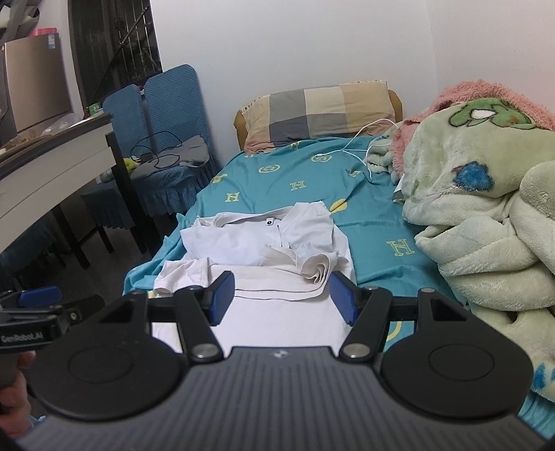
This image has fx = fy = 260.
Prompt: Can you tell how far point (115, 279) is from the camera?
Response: Estimated at 46.1 inches.

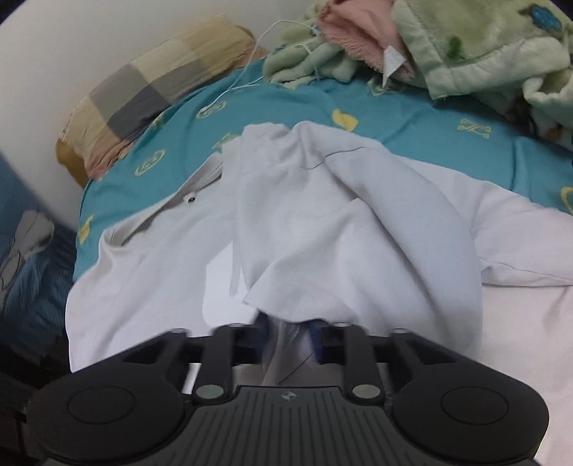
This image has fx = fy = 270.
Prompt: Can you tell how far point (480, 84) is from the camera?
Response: Estimated at 8.7 inches.

